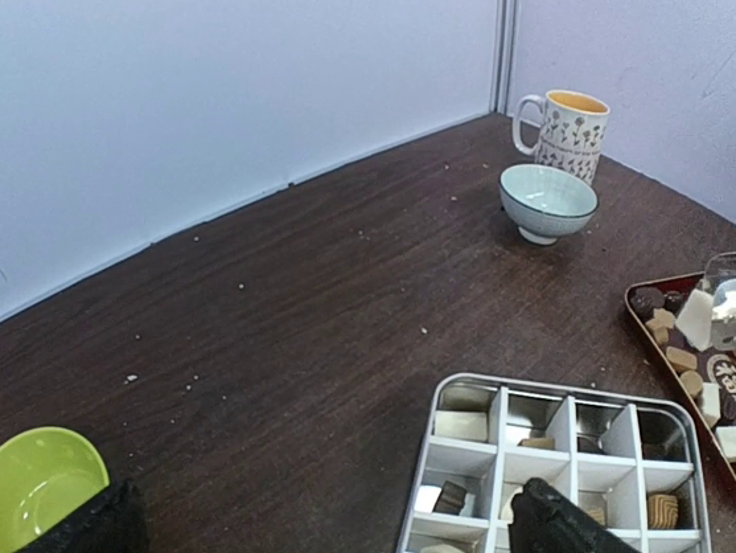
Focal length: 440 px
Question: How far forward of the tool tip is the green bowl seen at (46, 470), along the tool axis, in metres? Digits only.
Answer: 0.111

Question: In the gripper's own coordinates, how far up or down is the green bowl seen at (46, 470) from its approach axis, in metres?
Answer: down 0.142

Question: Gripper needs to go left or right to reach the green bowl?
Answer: left

